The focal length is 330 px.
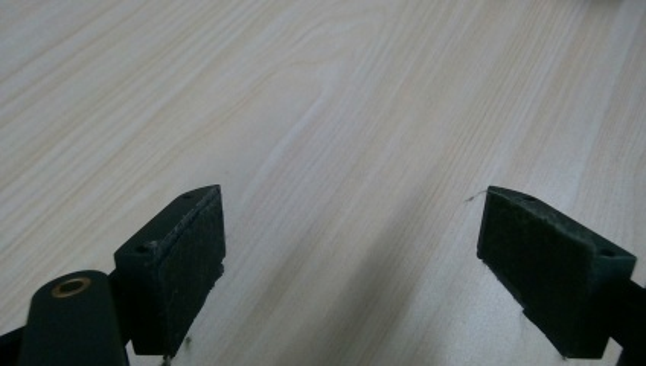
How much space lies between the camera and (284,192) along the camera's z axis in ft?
0.478

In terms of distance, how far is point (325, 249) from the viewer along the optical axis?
0.136 metres

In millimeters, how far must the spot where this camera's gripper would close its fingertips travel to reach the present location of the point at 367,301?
42

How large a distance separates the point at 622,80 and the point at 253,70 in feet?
0.630

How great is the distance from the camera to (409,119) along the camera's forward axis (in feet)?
0.529

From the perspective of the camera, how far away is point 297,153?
153 millimetres

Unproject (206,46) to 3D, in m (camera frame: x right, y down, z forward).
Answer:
(-0.063, -0.074, 0.179)

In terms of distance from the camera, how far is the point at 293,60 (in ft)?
0.575

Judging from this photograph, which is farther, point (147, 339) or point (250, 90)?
point (250, 90)

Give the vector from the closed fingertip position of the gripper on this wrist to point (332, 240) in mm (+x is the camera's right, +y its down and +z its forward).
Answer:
(-5, 16, 24)

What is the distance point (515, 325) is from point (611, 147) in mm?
100

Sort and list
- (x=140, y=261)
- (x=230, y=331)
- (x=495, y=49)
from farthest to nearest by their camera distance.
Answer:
(x=495, y=49)
(x=230, y=331)
(x=140, y=261)

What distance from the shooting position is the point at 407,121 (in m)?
0.161

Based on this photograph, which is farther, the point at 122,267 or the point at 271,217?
the point at 271,217

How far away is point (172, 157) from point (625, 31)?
25.2cm

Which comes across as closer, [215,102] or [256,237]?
[256,237]

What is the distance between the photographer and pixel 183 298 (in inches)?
2.85

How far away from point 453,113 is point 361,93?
0.046 metres

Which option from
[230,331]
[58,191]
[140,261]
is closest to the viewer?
[140,261]

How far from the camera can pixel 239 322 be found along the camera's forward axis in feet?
0.411

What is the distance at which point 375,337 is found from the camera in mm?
123

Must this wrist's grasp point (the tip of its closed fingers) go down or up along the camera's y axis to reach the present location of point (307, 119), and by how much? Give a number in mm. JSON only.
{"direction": "up", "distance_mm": 38}

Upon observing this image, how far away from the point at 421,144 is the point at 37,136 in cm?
18.3

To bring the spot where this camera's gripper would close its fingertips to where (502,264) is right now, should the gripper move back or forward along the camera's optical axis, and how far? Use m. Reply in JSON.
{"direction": "back", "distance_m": 0.026}

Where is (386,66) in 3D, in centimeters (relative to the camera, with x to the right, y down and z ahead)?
(3.3, -6.2, 17.4)

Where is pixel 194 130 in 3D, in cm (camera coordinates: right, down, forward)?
(-6.2, -2.5, 15.8)

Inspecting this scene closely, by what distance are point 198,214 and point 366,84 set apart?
119mm
